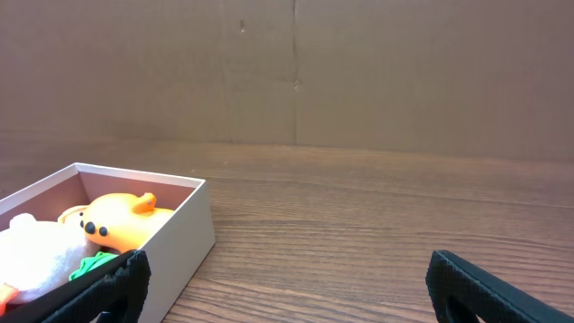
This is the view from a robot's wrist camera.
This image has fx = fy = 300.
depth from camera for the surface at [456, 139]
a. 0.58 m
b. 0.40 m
a
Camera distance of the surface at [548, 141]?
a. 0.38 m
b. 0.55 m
b
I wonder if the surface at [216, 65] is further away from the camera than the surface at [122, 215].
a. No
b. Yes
b
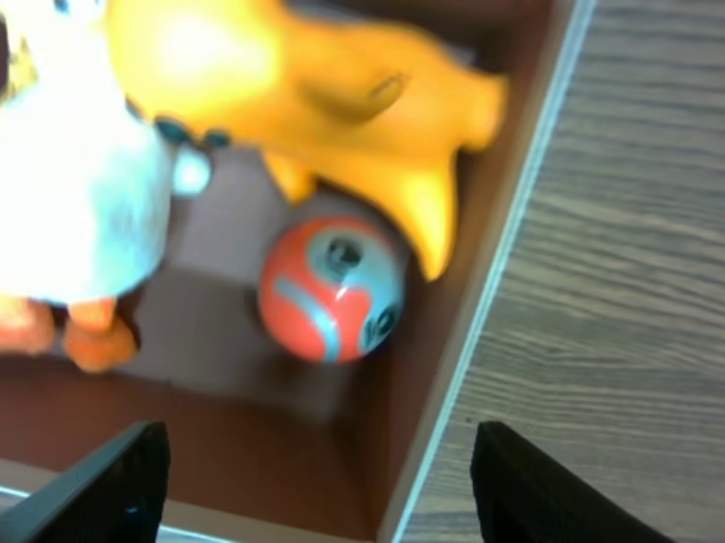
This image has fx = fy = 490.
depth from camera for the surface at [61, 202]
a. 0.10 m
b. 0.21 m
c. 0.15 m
c
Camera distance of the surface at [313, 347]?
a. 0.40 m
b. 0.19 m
b
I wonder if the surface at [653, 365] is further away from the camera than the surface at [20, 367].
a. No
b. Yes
b
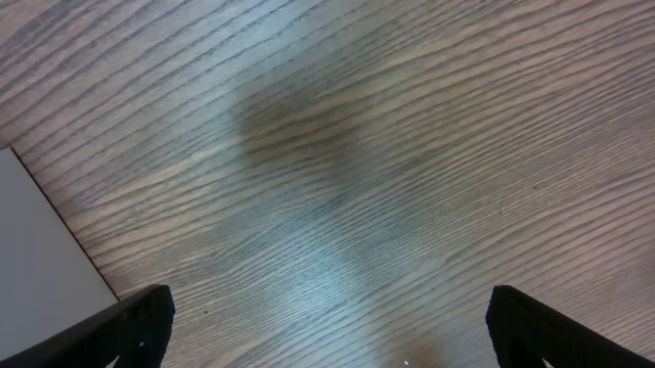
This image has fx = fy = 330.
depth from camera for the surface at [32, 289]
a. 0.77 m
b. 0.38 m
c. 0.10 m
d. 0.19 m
d
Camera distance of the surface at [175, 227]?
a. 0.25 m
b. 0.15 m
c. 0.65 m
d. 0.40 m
a
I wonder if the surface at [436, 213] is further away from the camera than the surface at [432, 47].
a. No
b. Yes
b
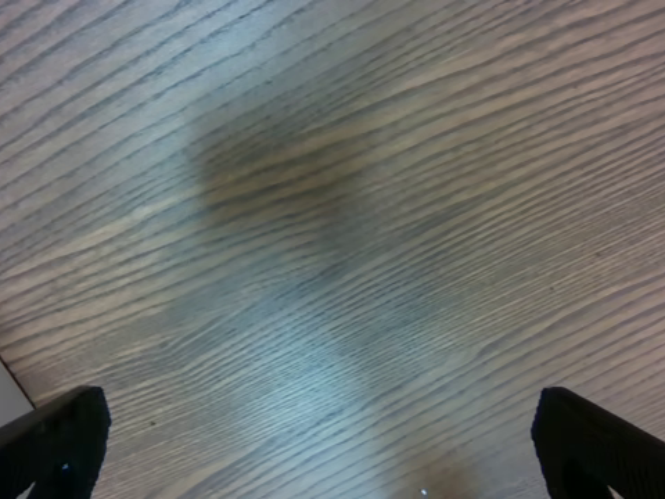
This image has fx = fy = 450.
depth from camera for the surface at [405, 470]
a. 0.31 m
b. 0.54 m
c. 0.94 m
a
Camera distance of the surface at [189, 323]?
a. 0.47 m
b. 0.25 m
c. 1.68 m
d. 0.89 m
b
